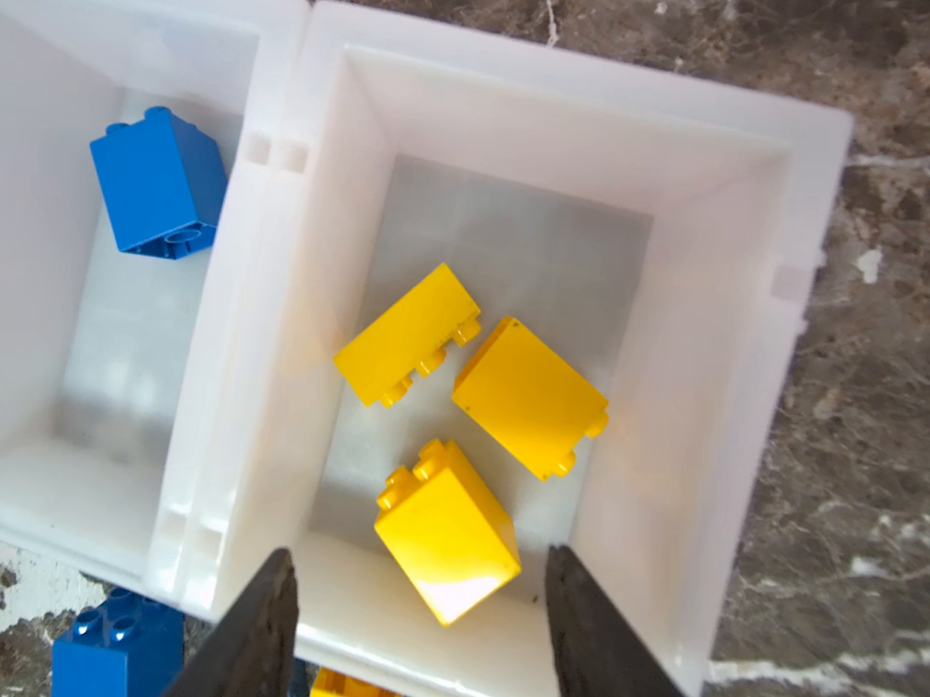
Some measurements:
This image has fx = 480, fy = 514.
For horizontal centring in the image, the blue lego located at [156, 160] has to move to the right.
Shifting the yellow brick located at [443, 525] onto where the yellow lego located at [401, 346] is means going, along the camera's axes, 0.5 in to the left, 2.1 in up and 0.0 in forward.
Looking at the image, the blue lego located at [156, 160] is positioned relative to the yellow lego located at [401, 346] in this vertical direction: up.
